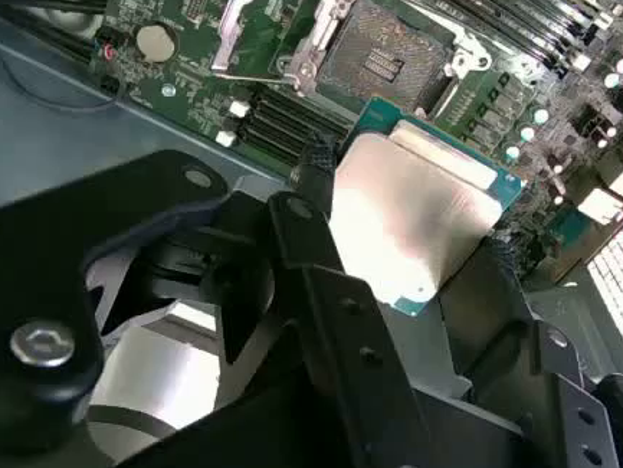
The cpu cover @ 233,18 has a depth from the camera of 25.8 centimeters.
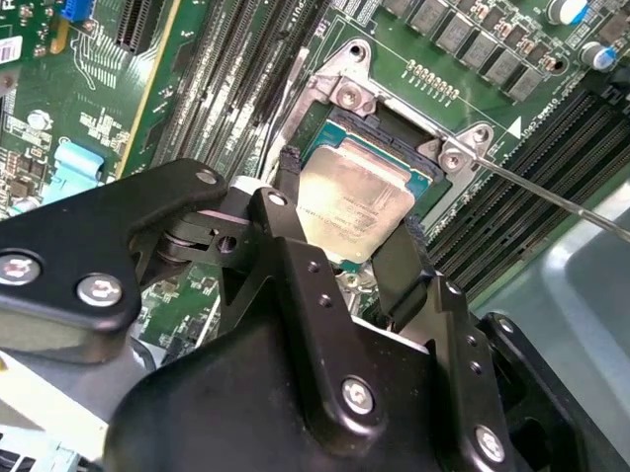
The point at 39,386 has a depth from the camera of 5.6 centimeters.
